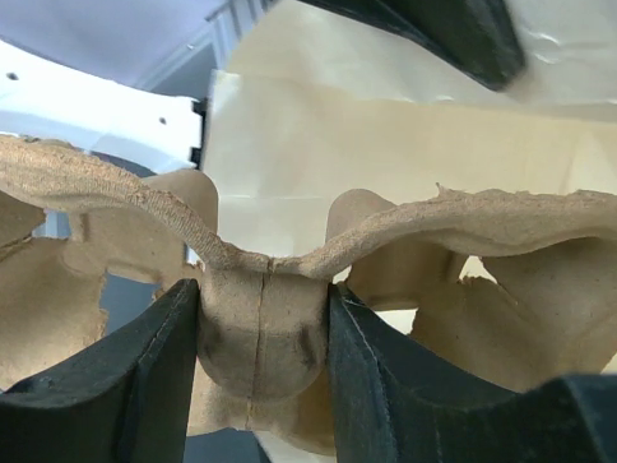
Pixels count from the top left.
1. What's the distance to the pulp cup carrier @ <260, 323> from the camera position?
Maybe 0.128 m.
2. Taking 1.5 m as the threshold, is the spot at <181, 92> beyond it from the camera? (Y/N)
N.
